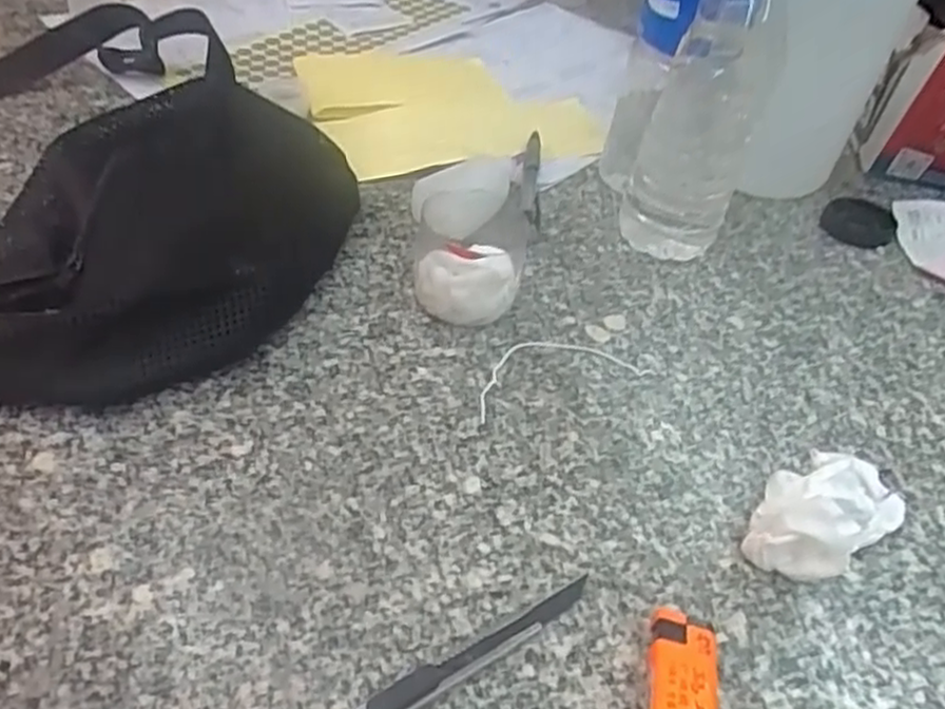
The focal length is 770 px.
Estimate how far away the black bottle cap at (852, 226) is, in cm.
50.6
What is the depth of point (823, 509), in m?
0.297
